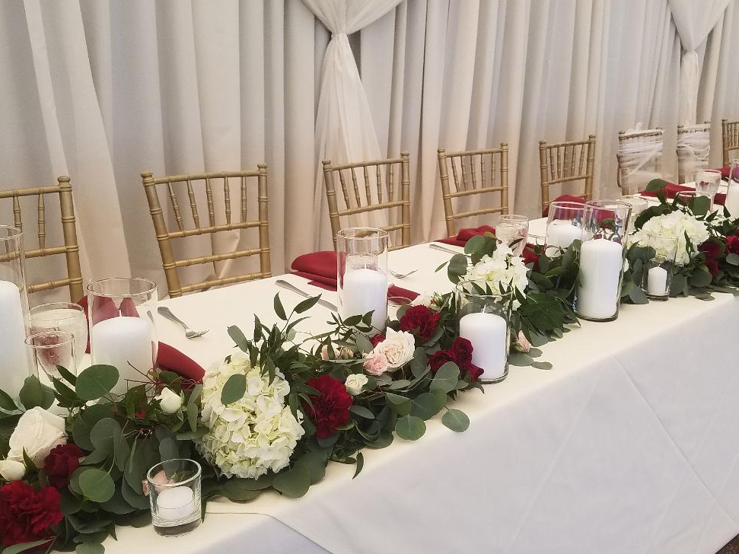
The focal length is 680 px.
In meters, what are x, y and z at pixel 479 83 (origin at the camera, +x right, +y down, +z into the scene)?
(0.53, -0.94, 3.25)

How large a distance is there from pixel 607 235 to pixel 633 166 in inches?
81.1

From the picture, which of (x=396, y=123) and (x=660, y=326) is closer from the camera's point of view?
(x=660, y=326)

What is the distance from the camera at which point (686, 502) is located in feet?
4.39

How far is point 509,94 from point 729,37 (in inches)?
92.2

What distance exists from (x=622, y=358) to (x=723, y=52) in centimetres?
444

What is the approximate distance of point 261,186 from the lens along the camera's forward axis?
6.48 feet

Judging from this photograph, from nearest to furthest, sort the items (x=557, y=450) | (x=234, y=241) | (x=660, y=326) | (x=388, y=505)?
(x=388, y=505) → (x=557, y=450) → (x=660, y=326) → (x=234, y=241)

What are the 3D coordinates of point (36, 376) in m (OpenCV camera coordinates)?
(-0.41, 0.12, 0.83)

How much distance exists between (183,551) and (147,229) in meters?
1.92

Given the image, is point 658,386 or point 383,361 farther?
point 658,386

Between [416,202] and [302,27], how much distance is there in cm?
99

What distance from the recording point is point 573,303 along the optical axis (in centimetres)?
126

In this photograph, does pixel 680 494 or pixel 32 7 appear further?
pixel 32 7

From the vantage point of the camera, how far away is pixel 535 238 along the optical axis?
1.78m

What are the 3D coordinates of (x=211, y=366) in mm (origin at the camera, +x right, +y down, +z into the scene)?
(-181, 102, 783)

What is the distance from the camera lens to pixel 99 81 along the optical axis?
86.2 inches

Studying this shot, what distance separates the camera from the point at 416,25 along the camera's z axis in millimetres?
2952

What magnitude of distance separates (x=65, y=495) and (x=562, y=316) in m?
0.81

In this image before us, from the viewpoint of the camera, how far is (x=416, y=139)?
10.2 feet

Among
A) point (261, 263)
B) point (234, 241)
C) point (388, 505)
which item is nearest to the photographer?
point (388, 505)

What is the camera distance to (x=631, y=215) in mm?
1259

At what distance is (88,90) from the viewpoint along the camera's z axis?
211 cm
